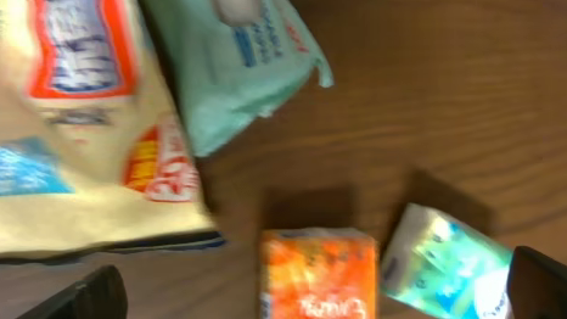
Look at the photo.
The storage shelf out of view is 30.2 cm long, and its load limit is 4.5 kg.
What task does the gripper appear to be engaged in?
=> The gripper appears to be positioned to pick up small packaged items from a wooden surface.
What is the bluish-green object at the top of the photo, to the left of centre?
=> It appears to be a flexible packet with printing on it.
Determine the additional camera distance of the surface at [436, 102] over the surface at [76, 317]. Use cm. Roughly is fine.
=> 16 centimetres
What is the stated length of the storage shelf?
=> 30.2 cm
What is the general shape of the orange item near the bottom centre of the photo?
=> The orange item is roughly rectangular.
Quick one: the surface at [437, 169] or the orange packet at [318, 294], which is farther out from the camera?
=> The surface at [437, 169]
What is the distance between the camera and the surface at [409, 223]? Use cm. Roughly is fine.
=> 21 centimetres
